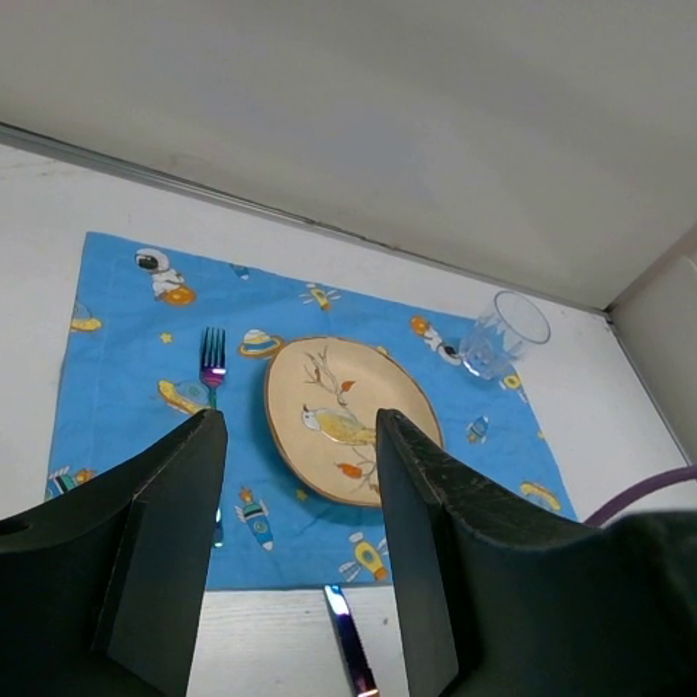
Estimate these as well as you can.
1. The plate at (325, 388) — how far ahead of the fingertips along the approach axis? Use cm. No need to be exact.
The plate at (325, 388) is 26 cm ahead.
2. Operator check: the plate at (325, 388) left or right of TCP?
Easy: right.
